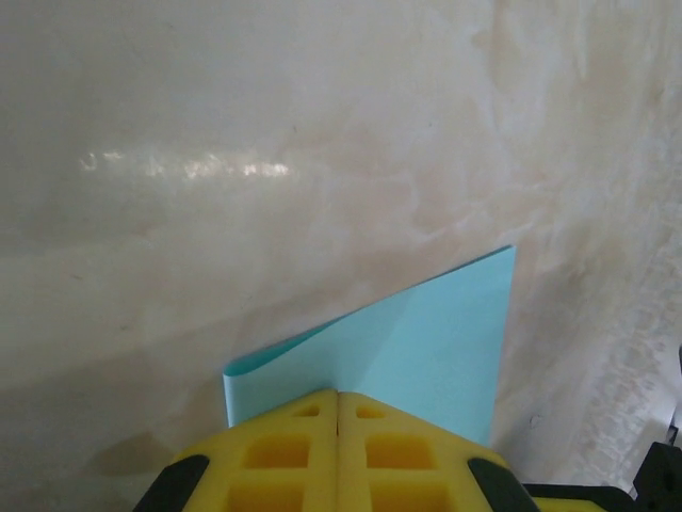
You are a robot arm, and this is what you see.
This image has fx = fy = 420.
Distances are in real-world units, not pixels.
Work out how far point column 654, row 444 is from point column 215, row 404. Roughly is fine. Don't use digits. Eighteen centimetres.
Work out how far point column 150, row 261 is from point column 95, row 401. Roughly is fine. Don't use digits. Two centimetres.
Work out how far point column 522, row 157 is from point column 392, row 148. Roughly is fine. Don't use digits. Six centimetres.
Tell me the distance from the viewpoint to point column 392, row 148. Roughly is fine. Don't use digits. Nine centimetres.
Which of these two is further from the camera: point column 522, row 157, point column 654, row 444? Point column 654, row 444.
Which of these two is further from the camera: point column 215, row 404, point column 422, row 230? Point column 422, row 230.
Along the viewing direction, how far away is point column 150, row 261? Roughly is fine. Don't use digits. Six centimetres.
